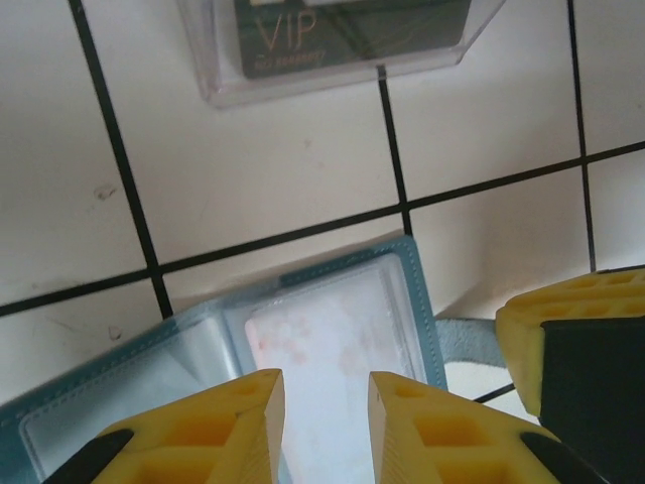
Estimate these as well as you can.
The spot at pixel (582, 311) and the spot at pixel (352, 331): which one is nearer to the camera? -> spot at pixel (582, 311)
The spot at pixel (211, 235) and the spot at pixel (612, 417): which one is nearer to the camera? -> spot at pixel (612, 417)
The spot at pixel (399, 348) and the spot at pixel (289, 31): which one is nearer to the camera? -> spot at pixel (289, 31)
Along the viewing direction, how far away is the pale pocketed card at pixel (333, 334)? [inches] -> 6.0
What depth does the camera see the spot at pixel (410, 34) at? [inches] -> 5.6
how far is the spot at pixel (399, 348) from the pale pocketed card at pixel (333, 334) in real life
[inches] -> 1.3
